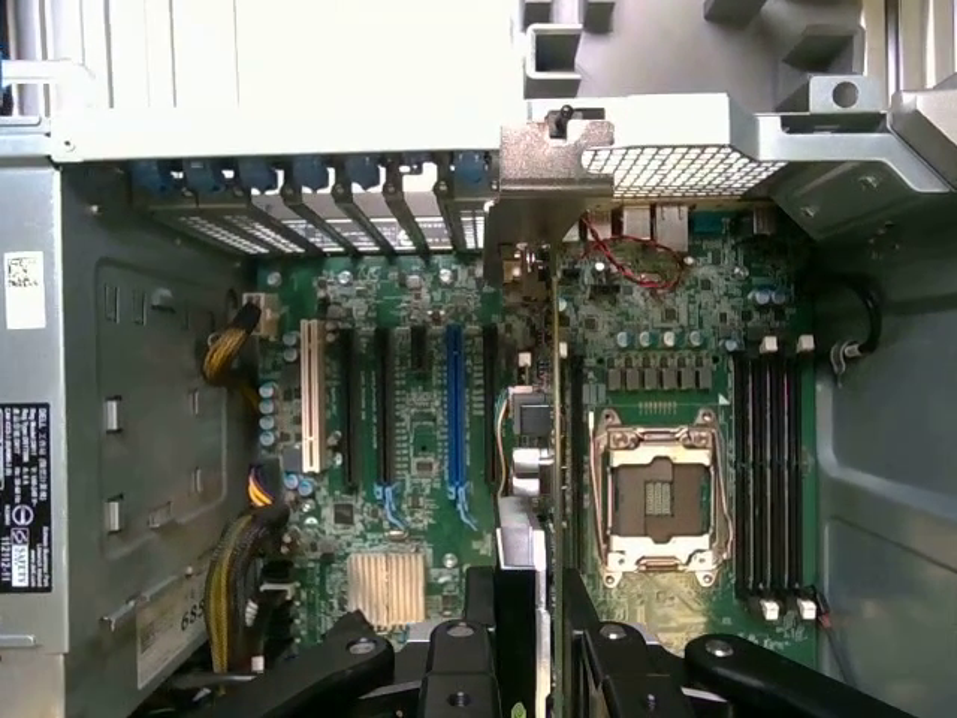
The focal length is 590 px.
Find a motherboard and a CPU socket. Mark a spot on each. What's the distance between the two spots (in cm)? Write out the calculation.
Motherboard: at (404, 389), depth ≈ 34.4 cm
CPU socket: at (663, 519), depth ≈ 33.7 cm
Gap across the image ≈ 16.7 cm
Depth gap = 34.4 - 33.7 = 0.7 cm
Total distance = √(gap across the image² + depth gap²) = √(16.7² + 0.7²) = 16.7 cm
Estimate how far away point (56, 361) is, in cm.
19.8
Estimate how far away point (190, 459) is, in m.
0.283
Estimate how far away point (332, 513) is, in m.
0.344
